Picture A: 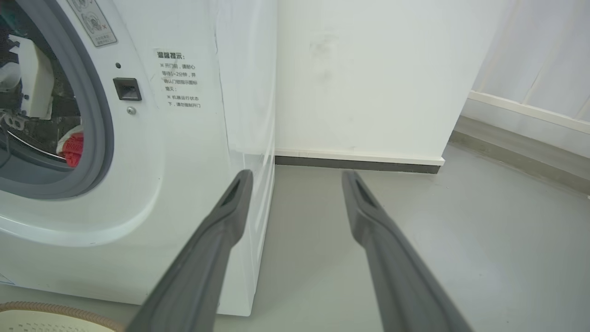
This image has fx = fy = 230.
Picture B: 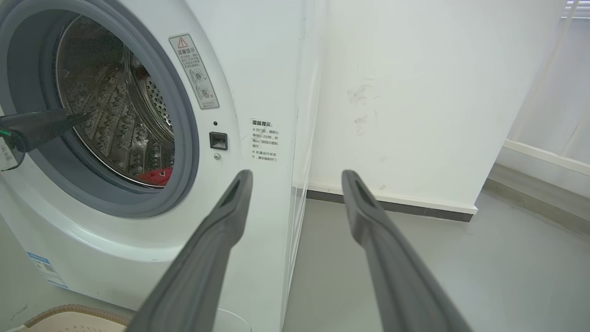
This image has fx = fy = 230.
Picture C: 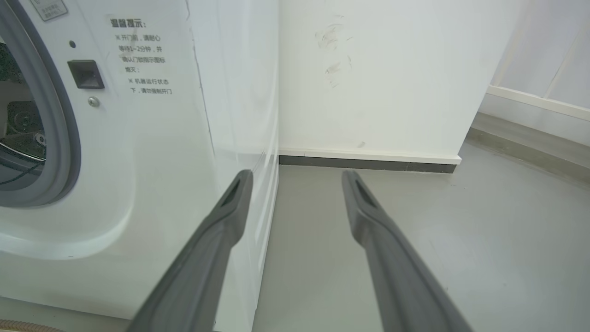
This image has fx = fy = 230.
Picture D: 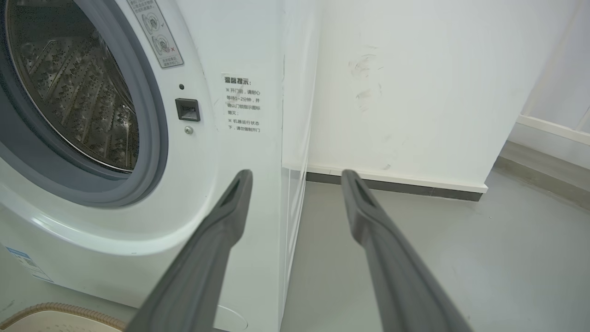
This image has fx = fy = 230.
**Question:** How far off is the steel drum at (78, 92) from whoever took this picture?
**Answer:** That's 53.8 cm.

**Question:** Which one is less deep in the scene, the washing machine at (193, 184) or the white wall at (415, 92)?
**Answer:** the washing machine

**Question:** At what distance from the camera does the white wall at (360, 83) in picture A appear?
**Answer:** Roughly 78.2 cm.

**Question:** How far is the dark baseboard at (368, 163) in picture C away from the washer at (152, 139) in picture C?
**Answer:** Close to 81.4 cm.

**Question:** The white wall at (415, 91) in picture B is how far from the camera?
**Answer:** I'd say 76.4 cm.

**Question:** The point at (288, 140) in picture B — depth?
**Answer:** I'd say 25.3 cm.

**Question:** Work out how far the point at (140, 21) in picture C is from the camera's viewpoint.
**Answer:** Maybe 13.4 cm.

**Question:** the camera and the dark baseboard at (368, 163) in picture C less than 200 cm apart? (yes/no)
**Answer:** yes

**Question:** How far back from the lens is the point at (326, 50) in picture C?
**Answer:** It's 69.3 cm away.

